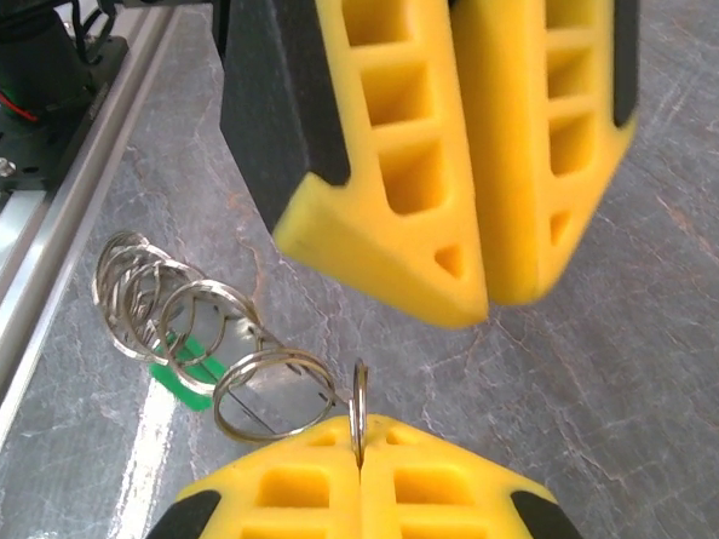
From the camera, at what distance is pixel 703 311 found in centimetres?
27.2

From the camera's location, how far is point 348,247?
0.236 ft

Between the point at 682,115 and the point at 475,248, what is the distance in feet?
1.396

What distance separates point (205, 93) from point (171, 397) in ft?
0.888

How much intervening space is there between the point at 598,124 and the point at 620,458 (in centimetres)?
19.8

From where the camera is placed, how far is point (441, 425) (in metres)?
0.230

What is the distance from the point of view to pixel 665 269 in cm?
29.1

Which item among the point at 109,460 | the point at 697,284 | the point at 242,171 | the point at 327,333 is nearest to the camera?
the point at 242,171

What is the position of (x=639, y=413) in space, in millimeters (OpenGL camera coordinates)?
(140, -72, -235)

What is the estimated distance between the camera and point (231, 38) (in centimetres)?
7.5

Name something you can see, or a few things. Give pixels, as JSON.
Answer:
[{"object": "keyring", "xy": [357, 400]}, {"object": "green key", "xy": [180, 384]}]

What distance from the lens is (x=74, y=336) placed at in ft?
0.842

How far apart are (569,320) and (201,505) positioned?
0.249m

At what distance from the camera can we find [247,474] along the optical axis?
0.069 meters

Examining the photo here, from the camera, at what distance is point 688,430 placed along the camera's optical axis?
0.229m

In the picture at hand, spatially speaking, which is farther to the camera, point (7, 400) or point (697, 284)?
point (697, 284)

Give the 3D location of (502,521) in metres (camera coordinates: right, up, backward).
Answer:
(0.018, -0.031, -0.058)

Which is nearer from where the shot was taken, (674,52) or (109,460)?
(109,460)
